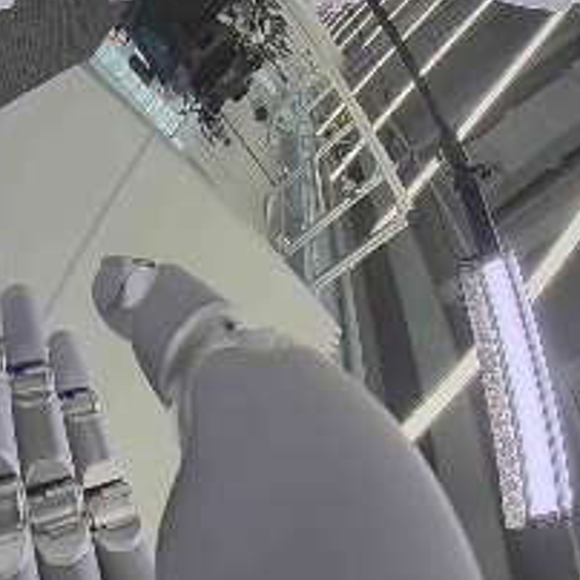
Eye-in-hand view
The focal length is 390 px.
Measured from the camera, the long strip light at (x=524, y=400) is 61.3 cm away.
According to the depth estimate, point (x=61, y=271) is 95.9 cm from the camera.
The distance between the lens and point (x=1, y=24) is 26.3 cm.
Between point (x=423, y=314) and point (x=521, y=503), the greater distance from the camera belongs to point (x=423, y=314).
